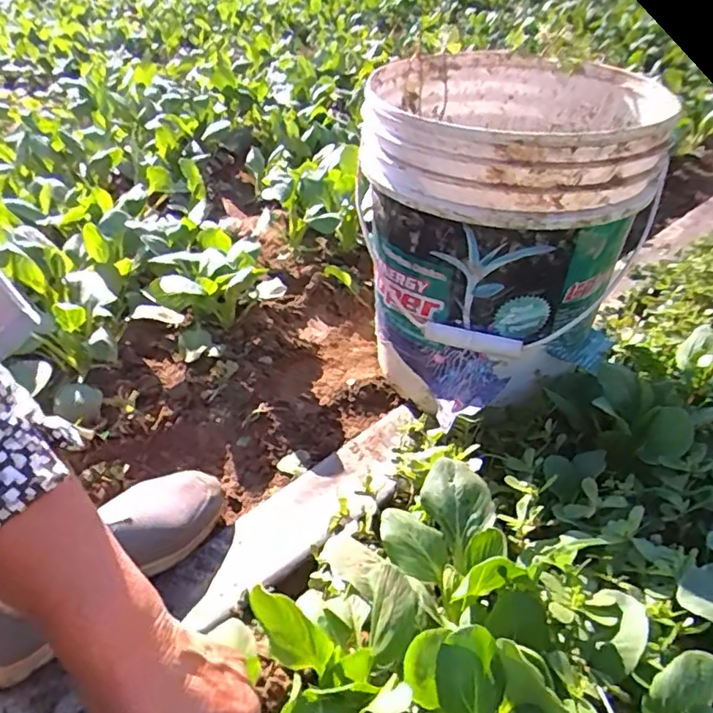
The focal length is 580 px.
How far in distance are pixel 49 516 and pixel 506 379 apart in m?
0.430

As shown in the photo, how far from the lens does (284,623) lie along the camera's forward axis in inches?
16.43

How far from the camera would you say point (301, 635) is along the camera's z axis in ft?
1.366

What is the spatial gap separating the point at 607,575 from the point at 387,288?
0.369 metres

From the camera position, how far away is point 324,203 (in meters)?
0.992

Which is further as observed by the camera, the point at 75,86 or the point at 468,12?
the point at 468,12

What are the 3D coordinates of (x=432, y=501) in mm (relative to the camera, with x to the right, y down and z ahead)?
(70, 133, 526)

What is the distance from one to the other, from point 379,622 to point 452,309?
0.327 meters

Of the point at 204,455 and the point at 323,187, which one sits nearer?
the point at 204,455

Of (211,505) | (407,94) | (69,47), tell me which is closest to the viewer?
(211,505)

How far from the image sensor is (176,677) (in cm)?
29.7

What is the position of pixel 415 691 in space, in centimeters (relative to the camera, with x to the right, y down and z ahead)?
(3.9, 22.2, 38.2)

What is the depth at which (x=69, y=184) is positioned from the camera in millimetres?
1053

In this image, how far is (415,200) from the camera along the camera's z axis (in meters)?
0.557

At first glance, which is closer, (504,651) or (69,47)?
(504,651)

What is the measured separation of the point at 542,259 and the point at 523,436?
186 mm

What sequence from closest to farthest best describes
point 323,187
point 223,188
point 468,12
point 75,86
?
point 323,187 → point 223,188 → point 75,86 → point 468,12

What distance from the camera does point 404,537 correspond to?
499 mm

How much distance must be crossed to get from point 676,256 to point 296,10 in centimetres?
223.3

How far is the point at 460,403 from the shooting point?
0.609 metres

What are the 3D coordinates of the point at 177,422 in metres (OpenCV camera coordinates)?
(-0.219, 0.081, 0.704)

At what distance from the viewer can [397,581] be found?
1.361 ft

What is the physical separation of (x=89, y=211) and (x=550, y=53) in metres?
0.762
